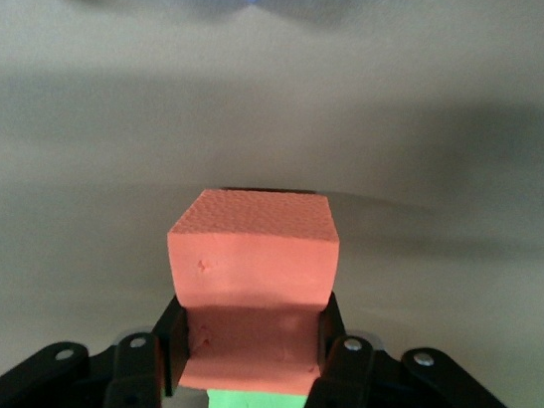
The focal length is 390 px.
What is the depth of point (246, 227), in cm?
13.2
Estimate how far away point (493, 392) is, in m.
0.25
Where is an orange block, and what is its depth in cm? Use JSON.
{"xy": [255, 254], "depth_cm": 12.7}
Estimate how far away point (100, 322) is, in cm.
22.7
